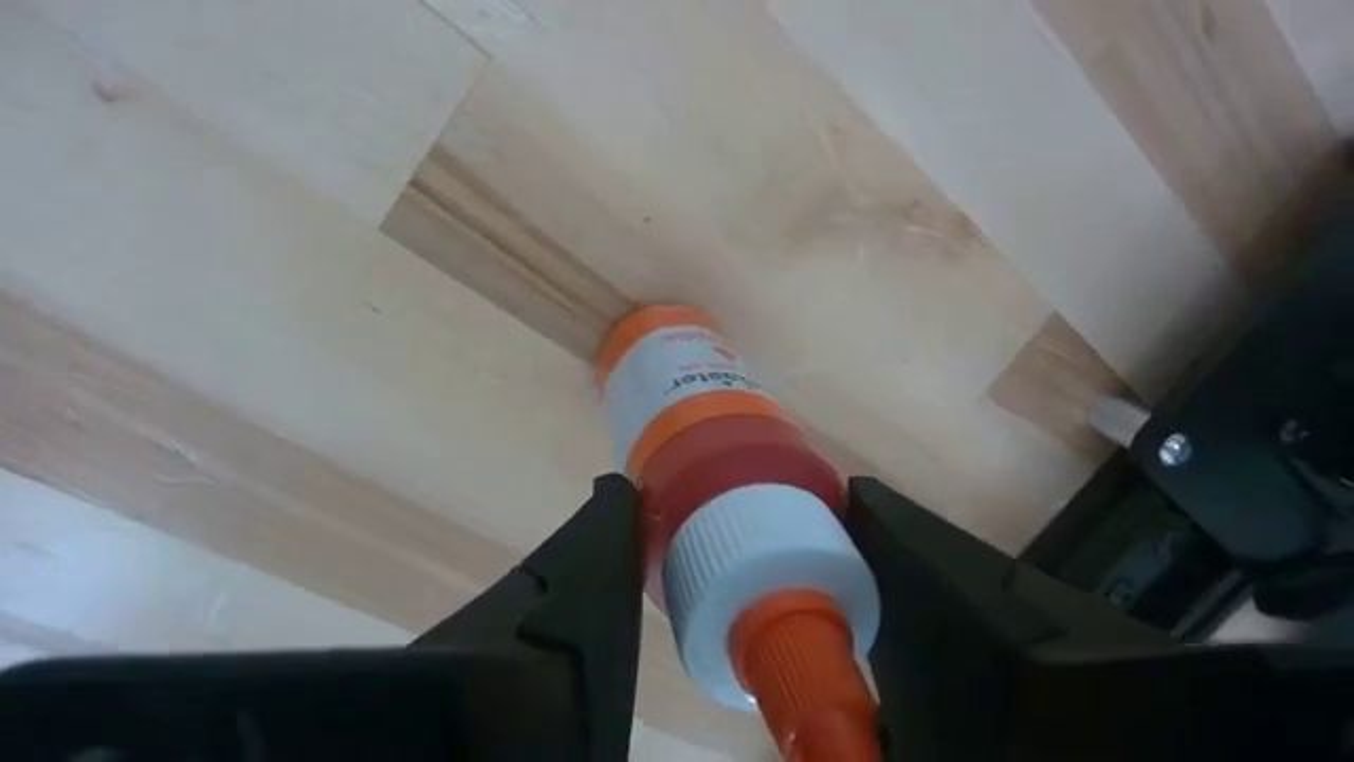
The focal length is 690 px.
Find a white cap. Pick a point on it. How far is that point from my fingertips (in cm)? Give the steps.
Where the fingertips would meet: pixel (747, 502), depth: about 10.9 cm
White cap: pixel (764, 542), depth: about 7.9 cm
Ahead = object depth - fingertip depth = 7.9 - 10.9 = -3.0 cm
Right of the fingertips: about -0.1 cm
Down from the fingertips: about 0.0 cm
Straight-line distance = sqrt(ahead^2 + right^2 + down^2) = sqrt((-3.0)^2 + (-0.1)^2 + 0.0^2) = 3.0 cm
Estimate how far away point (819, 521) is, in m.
0.084
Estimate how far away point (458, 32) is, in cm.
13.7
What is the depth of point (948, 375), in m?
0.193
